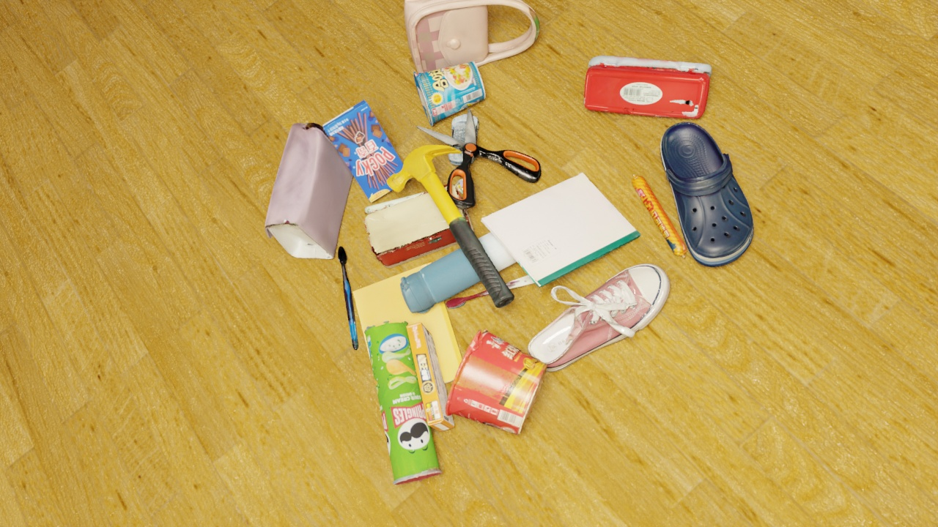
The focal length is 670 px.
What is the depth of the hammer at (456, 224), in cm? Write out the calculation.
Opposite edges: (399, 171), (513, 299)
Real span parallel to the image plane ≈ 26.4 cm
Span in pixels = √((513 - 399)² + (299 - 171)²) = 171 px
Depth = focal length · real span / span in pixels = 670 · 26.4 / 171 = 103.4 cm
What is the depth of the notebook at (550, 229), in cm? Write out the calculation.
Opposite edges: (482, 219), (638, 236)
Real span parallel to the image plane ≈ 24.5 cm
Span in pixels = √((638 - 482)² + (236 - 219)²) = 157 px
Depth = focal length · real span / span in pixels = 670 · 24.5 / 157 = 104.6 cm
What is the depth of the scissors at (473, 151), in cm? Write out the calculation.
Opposite edges: (449, 196), (539, 162)
Real span parallel to the image plane ≈ 16.2 cm
Span in pixels = √((539 - 449)² + (196 - 162)²) = 96 px
Depth = focal length · real span / span in pixels = 670 · 16.2 / 96 = 113.1 cm
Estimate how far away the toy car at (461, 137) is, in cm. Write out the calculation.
Opposite edges: (467, 110), (462, 161)
Real span parallel to the image plane ≈ 9.1 cm
Span in pixels = √((467 - 462)² + (161 - 110)²) = 51 px
Depth = focal length · real span / span in pixels = 670 · 9.1 / 51 = 119.5 cm
